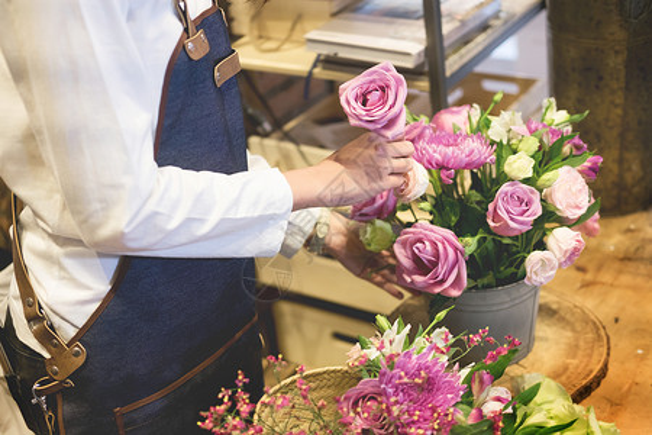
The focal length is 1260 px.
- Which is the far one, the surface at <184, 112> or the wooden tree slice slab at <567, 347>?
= wooden tree slice slab at <567, 347>
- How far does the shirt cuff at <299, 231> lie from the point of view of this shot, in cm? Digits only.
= 166
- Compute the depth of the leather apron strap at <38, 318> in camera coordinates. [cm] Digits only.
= 144
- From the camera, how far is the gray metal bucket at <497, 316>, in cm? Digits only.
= 158
